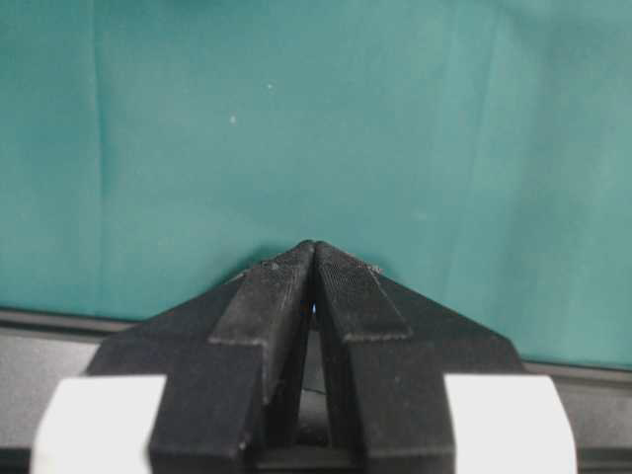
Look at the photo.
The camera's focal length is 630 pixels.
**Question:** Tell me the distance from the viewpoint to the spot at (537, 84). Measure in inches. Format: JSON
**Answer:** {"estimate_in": 15.5}

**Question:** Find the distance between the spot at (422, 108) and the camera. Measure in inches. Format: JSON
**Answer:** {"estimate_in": 15.7}

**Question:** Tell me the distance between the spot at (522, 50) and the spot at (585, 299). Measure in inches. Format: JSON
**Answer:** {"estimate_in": 7.1}

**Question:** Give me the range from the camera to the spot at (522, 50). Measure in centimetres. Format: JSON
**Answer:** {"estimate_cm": 38.7}

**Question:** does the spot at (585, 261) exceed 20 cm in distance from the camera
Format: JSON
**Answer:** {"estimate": true}

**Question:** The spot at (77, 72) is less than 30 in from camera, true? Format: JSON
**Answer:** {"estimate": true}

